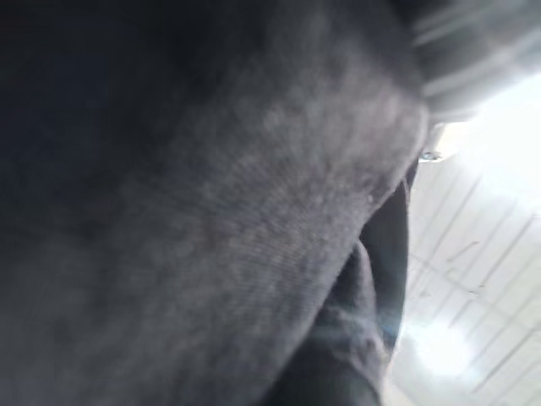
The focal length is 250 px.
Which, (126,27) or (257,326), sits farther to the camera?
(257,326)

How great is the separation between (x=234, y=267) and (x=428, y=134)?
0.108 m

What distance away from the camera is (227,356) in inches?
2.64

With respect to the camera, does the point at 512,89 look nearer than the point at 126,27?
No

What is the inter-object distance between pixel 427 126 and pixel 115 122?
0.348 feet

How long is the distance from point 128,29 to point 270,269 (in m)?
0.063

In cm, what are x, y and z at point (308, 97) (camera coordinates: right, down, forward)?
(0.8, -2.8, 6.4)

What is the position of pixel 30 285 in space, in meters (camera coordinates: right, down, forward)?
(-0.044, 0.013, 0.046)

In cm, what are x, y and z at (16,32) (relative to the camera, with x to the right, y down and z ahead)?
(-4.8, -3.3, 4.5)

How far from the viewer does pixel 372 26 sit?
0.071 metres

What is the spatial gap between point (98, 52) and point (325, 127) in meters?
0.052

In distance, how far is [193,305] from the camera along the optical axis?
0.060 m

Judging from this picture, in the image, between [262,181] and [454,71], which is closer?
[262,181]

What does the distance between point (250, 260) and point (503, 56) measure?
0.329 feet

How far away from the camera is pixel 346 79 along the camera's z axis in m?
0.069

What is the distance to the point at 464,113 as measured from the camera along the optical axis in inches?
3.82

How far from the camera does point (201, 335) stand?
63 mm

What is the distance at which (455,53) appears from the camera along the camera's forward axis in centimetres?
8.1

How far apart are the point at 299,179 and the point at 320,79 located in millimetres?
26

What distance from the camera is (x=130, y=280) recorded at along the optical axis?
0.051 m

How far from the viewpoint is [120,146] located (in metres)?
0.051
